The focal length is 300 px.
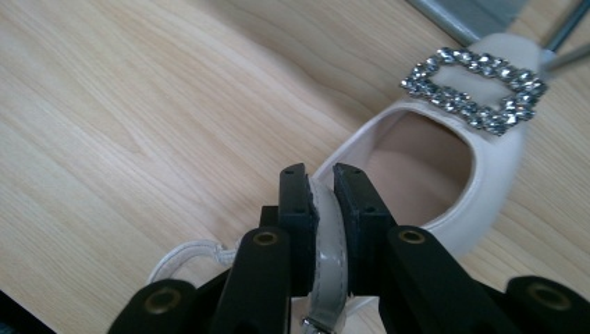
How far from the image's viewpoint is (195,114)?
194 millimetres

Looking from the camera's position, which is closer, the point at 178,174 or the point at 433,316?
the point at 433,316

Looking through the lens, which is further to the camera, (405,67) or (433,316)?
(405,67)

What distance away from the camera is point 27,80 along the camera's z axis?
0.630ft

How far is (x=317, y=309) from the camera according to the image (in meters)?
0.080

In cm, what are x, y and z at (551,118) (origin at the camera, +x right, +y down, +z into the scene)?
(17.0, -3.2, 19.8)

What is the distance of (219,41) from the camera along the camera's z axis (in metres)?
0.195

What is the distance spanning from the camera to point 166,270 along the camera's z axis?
19.1 cm

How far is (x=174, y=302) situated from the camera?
0.180ft

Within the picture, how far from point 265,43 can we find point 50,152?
0.504ft

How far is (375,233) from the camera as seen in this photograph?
0.254ft

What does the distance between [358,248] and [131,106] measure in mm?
177

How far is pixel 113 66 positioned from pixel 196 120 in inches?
2.54

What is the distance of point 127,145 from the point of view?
19.2 centimetres

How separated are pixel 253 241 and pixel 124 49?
0.603 ft

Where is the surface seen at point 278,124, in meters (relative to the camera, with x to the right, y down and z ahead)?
(-0.010, -0.027, 0.195)

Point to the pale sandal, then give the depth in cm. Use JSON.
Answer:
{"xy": [445, 173], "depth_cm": 18.7}
